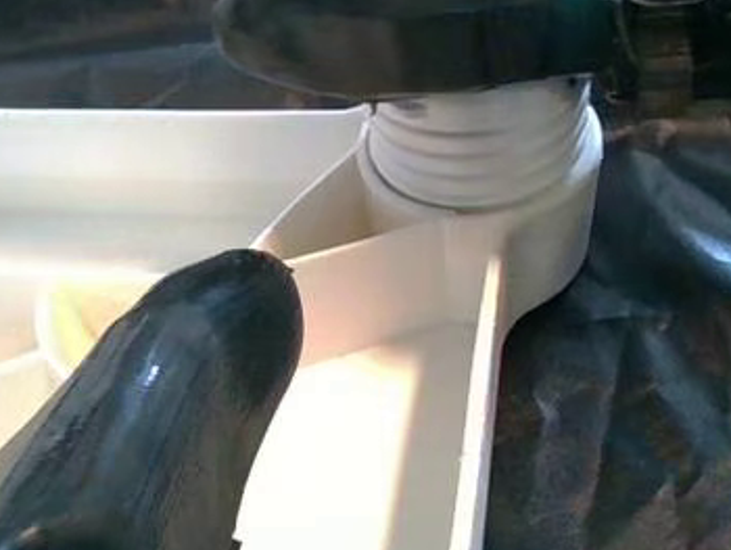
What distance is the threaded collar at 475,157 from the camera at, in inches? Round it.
Approximately 7 inches.
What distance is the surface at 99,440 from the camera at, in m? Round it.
Approximately 0.07 metres.
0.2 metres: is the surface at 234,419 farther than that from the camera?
Nope.
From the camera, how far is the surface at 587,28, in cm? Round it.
Approximately 13 centimetres.
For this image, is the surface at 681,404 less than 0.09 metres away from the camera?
Nope.
